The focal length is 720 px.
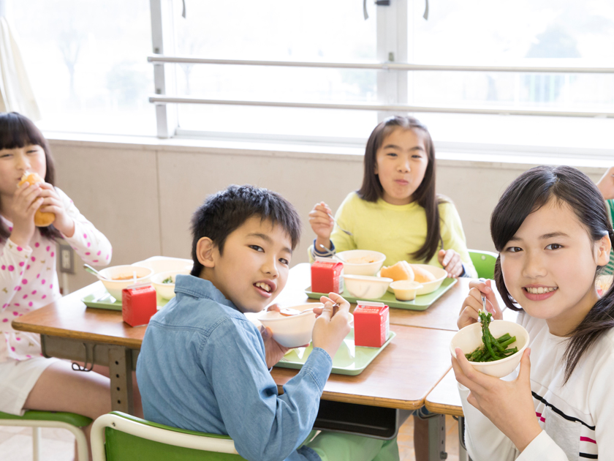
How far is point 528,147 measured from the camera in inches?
125

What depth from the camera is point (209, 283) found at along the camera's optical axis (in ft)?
4.64

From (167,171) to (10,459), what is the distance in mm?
1541

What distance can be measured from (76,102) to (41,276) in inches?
77.2

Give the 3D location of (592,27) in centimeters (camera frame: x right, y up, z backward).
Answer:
(119, 85, -295)

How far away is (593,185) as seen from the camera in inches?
48.0

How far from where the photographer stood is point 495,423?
1.16m

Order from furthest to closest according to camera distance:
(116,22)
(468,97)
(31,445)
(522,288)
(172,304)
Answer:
(116,22) > (468,97) > (31,445) > (172,304) > (522,288)

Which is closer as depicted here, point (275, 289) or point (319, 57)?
point (275, 289)

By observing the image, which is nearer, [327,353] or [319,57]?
[327,353]

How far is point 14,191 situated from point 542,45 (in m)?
2.15

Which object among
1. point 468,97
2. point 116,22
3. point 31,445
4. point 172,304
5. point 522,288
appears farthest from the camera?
point 116,22

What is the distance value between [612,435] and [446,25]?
2.49 metres

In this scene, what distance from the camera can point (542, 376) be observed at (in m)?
1.26

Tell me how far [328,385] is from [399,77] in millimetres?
2118

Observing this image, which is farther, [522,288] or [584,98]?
[584,98]

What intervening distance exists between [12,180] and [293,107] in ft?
4.63

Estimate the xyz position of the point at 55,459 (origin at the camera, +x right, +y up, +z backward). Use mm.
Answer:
(-878, -802, -2604)

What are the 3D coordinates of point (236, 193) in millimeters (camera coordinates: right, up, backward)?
(-142, 75, -1481)

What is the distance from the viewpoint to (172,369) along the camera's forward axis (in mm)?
1360

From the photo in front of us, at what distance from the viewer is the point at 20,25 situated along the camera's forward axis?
4.10 m

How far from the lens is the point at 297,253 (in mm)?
3501

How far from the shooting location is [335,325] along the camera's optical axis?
1.47 meters
